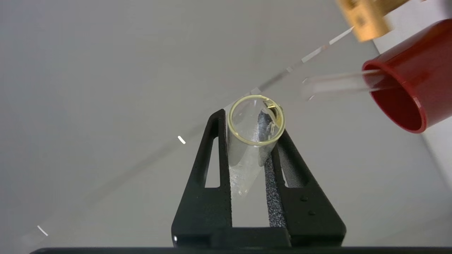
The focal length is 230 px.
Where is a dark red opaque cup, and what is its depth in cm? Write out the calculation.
Pixel: (415, 64)
Edges: (403, 41), (445, 118)
Apparent span = √((445 − 403)² + (118 − 41)²) = 88 px
True span ≈ 7.6 cm
Distance = focal length × true span ÷ apparent span = 230 × 7.6 ÷ 88 = 19.9 cm
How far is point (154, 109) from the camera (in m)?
0.454
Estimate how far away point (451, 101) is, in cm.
18.4
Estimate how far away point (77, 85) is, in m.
0.455
